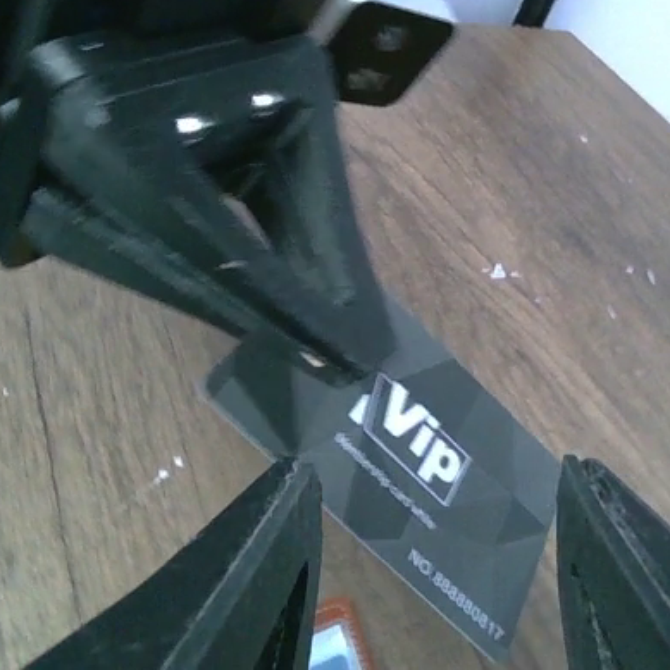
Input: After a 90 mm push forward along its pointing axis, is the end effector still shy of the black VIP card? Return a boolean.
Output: false
